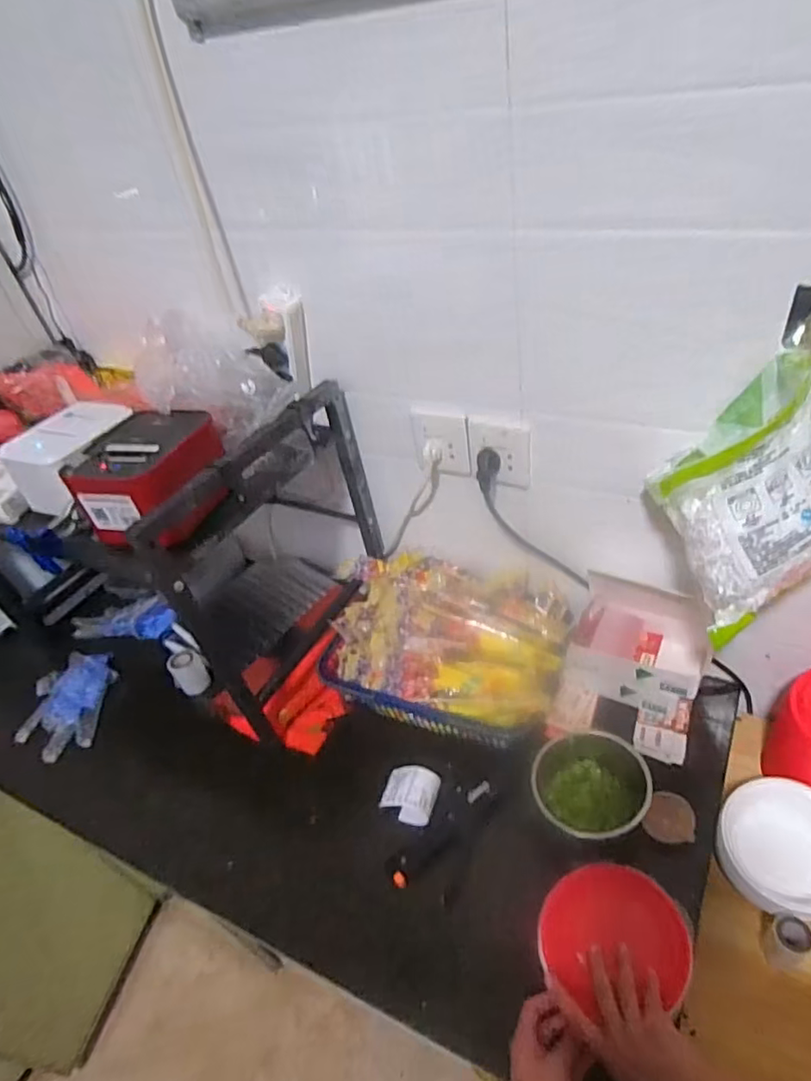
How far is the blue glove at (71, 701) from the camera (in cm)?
95.9
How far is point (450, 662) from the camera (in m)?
0.83
